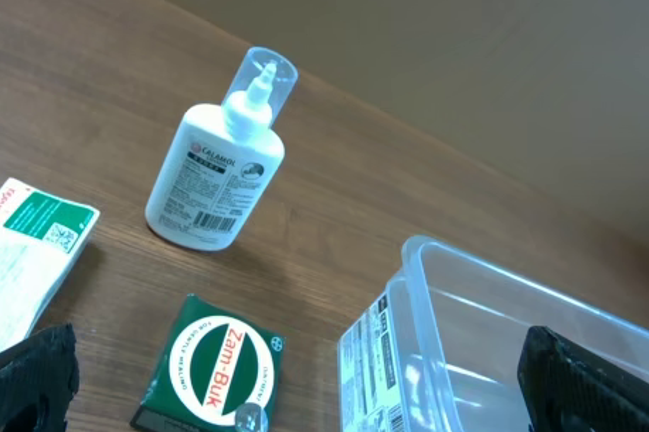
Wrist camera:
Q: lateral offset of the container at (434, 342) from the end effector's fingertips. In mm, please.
64 millimeters to the right
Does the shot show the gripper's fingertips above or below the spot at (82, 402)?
Above
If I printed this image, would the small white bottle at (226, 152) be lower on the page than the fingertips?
No
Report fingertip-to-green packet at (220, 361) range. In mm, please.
154 millimeters
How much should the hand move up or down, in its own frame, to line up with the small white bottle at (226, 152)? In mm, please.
24 millimeters down
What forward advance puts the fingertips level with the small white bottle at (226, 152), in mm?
170 millimeters
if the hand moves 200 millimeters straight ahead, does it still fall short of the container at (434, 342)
No
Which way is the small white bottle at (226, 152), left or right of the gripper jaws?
Left
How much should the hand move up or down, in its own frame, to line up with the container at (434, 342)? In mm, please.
93 millimeters down
